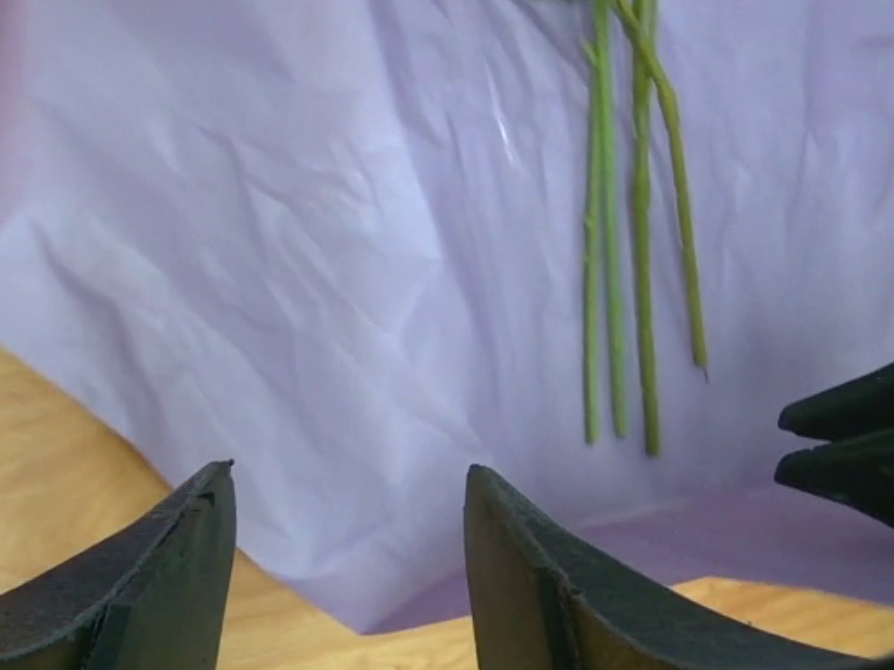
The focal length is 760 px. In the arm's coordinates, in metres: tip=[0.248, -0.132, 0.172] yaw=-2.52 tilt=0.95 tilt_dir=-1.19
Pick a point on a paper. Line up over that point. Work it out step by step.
Paper: at (217, 164)
Spot straight below the gripper: (219, 437)
Offset right in the image ≈ -0.002 m
Offset up in the image ≈ 0.105 m
Image right, in the arm's axes = (cos(yaw), sin(yaw)) = (cos(-2.52), sin(-2.52)) = (-0.813, -0.582)
Image up, in the arm's axes = (-sin(yaw), cos(yaw)) = (0.582, -0.813)
Move = offset right × image right + offset up × image up = -0.002 × (-0.813, -0.582) + 0.105 × (0.582, -0.813) = (0.063, -0.084) m
Goal = tip + move = (0.248, -0.132) + (0.063, -0.084) = (0.311, -0.216) m
Distance to move = √(0.063² + (-0.084)²) = 0.105 m
Already lined up (within 0.02 m)? 0.105 ≥ 0.02, so no
